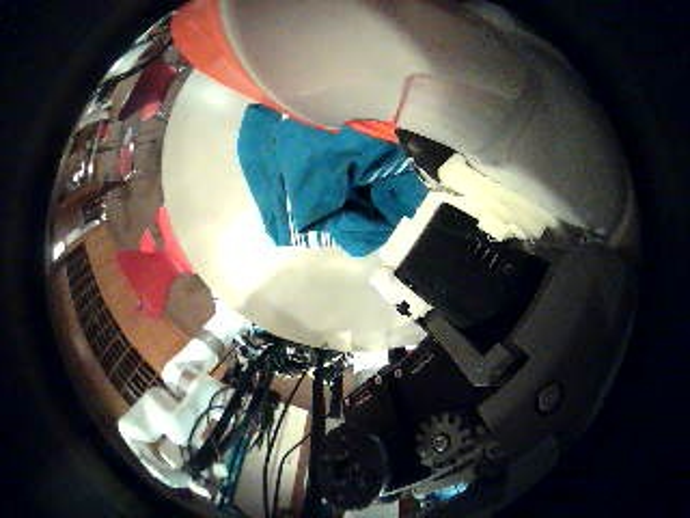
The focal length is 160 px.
the camera and pixel <387, 329> more than 20 cm apart? (yes/no)
Yes.

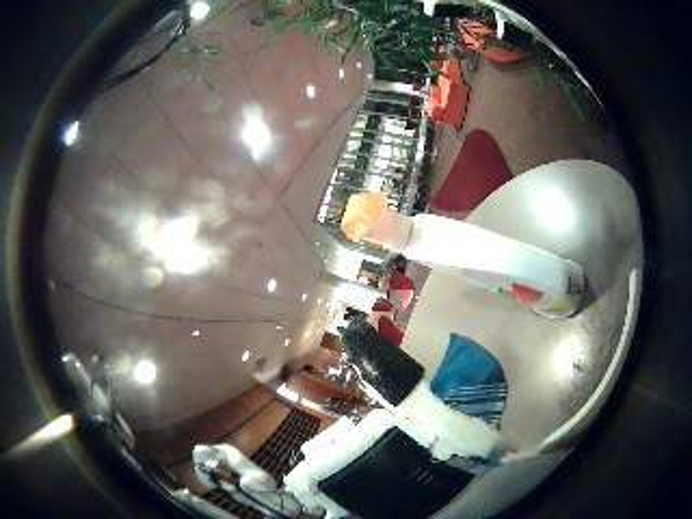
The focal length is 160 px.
the camera and pixel <351, 163> more than 350 cm apart? (yes/no)
Yes.

